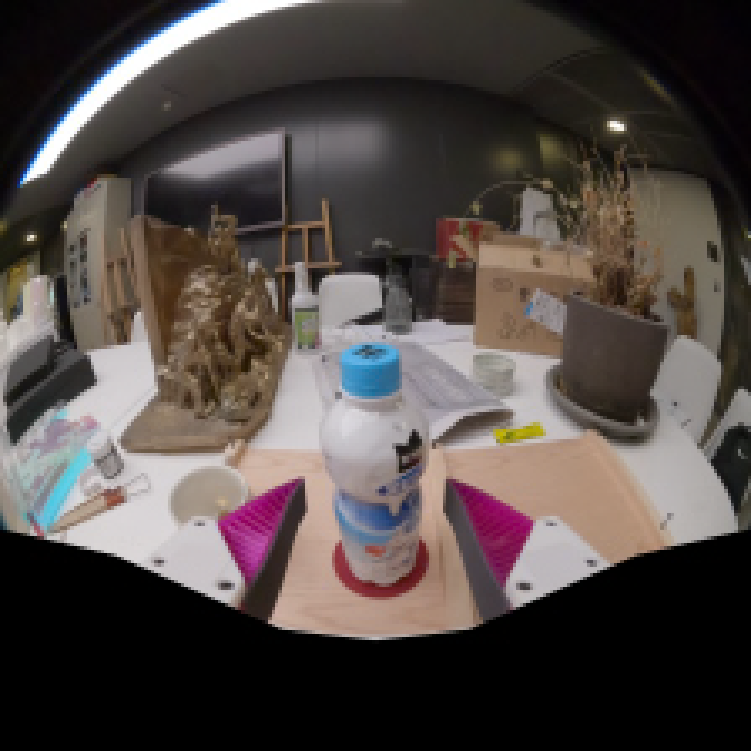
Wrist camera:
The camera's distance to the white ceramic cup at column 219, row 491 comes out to 26.1 cm.
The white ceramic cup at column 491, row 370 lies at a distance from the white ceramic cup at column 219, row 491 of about 46.0 cm.
